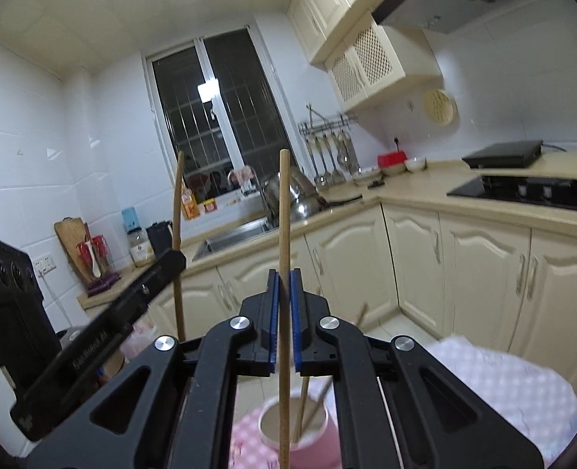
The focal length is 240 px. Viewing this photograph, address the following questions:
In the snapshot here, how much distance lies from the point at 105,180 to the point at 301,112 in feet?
4.744

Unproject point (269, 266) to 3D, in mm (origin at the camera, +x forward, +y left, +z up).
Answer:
(1105, 86, -148)

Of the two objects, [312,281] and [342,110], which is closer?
[312,281]

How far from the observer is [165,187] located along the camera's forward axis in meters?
1.441

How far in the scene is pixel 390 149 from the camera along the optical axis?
1706 mm

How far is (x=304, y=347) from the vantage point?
0.244ft

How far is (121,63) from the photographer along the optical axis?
3.756 feet

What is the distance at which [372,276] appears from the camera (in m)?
1.243

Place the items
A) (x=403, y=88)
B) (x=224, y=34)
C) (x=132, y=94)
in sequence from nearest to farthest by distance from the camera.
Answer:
(x=403, y=88) < (x=132, y=94) < (x=224, y=34)

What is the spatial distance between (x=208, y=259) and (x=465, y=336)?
3.959 ft

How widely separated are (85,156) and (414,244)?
1965mm

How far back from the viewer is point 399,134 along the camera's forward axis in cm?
152.3

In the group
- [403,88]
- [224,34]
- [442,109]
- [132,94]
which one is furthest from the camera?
[224,34]

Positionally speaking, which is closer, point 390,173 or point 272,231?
point 272,231

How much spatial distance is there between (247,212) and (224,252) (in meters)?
0.584

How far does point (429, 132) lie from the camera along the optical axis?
48.58 inches

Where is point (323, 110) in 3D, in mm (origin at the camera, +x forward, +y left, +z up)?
(1563, -254, 884)

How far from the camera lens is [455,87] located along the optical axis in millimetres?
875

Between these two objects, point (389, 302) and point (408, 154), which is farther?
point (408, 154)

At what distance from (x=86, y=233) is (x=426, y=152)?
2.155 meters

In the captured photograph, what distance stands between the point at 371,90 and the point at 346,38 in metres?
0.379

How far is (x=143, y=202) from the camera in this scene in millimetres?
1407

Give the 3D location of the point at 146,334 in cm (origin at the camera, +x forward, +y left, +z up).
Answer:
(93.0, 66.7, -49.0)
